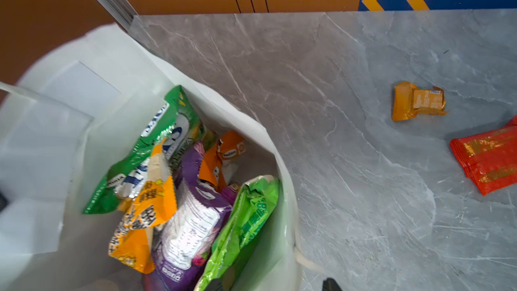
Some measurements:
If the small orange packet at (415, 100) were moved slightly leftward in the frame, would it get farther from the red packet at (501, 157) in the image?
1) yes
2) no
1)
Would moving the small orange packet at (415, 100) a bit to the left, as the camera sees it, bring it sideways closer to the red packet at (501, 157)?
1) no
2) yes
1)
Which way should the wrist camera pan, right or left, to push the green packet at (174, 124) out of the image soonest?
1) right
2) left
1)
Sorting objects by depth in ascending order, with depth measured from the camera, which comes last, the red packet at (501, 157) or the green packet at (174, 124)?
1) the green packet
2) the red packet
2)
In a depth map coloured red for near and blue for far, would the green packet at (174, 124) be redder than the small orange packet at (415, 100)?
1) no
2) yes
2)
